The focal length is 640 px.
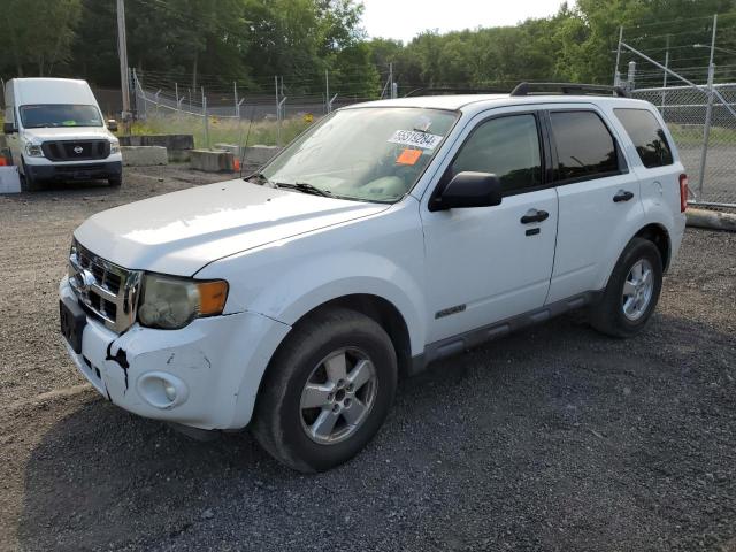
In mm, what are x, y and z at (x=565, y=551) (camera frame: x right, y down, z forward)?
(820, 1146, 2646)

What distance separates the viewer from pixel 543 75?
78.9m

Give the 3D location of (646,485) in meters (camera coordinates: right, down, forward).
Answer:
(1.36, 1.02, 3.10)

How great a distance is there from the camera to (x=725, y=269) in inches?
279

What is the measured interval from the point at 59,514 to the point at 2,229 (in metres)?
7.81

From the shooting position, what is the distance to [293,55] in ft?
228

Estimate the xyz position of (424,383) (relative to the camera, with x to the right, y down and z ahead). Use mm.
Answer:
(378, 713, 4219)

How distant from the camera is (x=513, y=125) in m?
3.99

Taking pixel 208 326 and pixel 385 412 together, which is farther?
pixel 385 412

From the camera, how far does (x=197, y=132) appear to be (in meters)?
24.1

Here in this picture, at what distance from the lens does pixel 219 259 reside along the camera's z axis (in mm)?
2744

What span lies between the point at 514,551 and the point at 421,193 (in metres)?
1.79

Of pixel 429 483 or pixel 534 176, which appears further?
pixel 534 176

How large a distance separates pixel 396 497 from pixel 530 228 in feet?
6.03

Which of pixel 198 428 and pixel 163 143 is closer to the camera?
pixel 198 428

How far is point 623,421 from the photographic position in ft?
12.3

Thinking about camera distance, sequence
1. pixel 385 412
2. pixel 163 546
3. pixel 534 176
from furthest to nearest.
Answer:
pixel 534 176 → pixel 385 412 → pixel 163 546

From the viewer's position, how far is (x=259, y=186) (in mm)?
3965

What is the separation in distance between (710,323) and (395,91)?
9431mm

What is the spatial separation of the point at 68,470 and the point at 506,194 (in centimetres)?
284

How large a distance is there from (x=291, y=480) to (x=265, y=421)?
0.41m

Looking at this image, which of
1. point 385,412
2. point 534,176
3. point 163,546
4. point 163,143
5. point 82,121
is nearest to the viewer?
point 163,546

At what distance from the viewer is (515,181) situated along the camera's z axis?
3.93 metres
